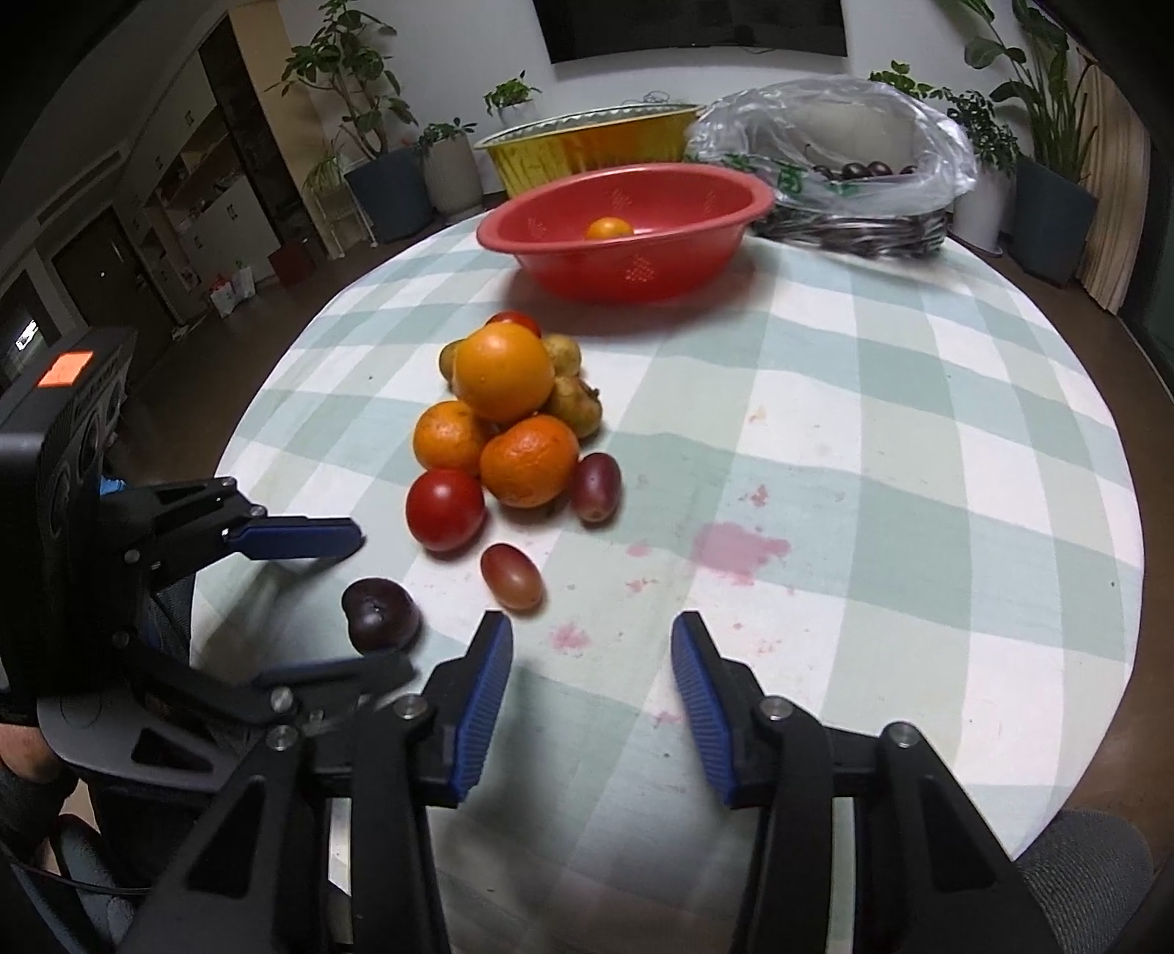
Prompt: Tell me the distance from the camera to the grape at (511, 577).
Response: 139 mm

Prompt: Which of the red bowl and the cloth at (874, 465) is at the greater distance from the camera?
Response: the red bowl

Prompt: Work out how far the tomato at (446, 501) is from the camera's viewpoint.
Response: 154 mm

Prompt: How wide do my fingers need to spread to hold the grape at (511, 577)?
Response: 16 mm

Prompt: how far apart the red bowl at (690, 213) and the grape at (511, 577)
Response: 299 mm

